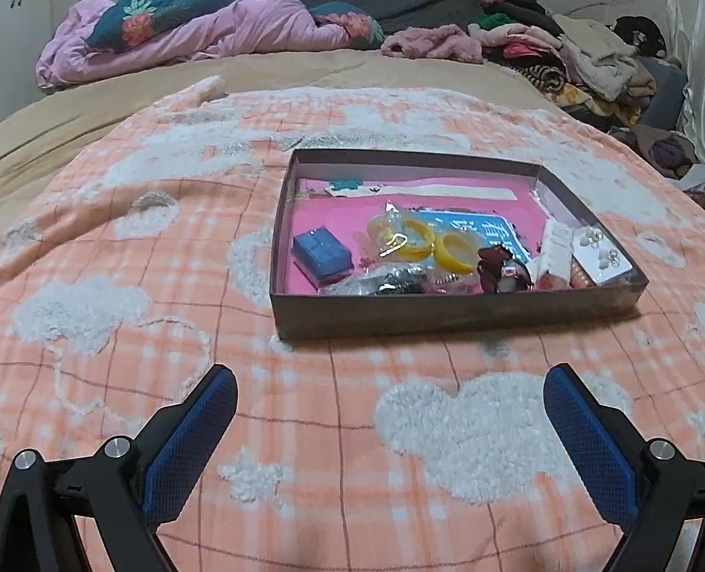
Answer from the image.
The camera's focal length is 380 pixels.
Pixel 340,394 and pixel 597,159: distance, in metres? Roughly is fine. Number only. 0.65
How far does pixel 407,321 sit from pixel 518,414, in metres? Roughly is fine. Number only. 0.10
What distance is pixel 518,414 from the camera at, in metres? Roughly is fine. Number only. 0.21
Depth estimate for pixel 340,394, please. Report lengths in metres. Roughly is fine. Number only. 0.22
